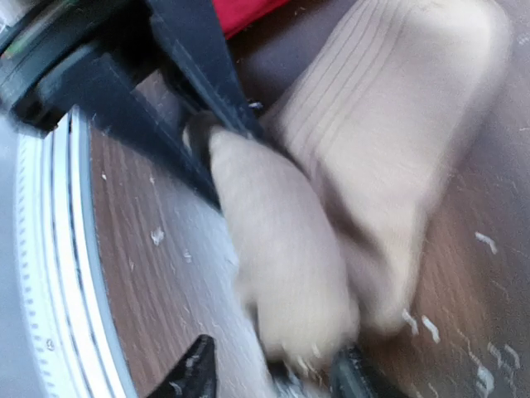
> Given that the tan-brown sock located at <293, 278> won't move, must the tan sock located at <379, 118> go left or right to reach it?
left
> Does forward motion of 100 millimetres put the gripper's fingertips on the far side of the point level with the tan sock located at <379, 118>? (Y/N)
Y
